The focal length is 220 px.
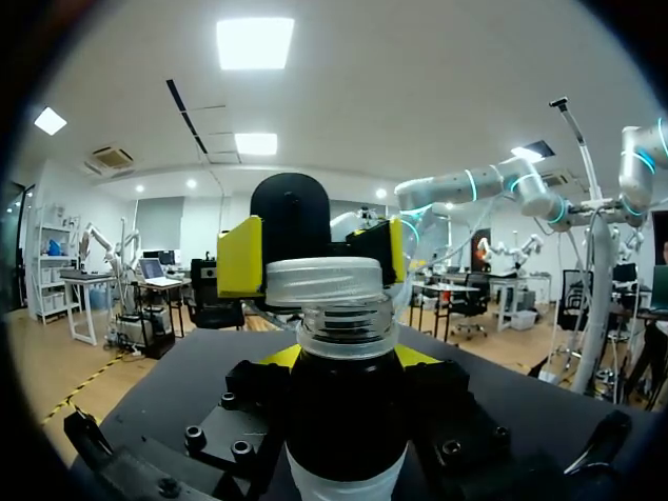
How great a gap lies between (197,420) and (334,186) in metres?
3.290

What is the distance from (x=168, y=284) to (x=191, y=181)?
6.738ft

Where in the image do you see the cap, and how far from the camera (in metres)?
(319, 283), 0.083 metres

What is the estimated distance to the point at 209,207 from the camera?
128.98 inches

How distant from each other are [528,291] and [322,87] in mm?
4458

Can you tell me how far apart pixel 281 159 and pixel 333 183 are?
88.1cm

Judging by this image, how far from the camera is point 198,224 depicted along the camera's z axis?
3.223 m

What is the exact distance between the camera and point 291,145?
228.4cm

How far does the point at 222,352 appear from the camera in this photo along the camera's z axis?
42.0 centimetres

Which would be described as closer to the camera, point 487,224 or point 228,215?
point 228,215

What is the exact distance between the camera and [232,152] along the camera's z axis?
2270 mm

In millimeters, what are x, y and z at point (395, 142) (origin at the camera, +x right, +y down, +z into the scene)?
(670, -1199, 2199)

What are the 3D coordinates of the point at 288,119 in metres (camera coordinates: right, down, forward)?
(-0.437, -1.233, 1.810)

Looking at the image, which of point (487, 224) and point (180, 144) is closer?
point (180, 144)

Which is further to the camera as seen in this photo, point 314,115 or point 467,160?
point 467,160

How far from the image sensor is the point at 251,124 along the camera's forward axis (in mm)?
1817

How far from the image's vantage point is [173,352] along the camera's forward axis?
365mm

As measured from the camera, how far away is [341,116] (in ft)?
5.880
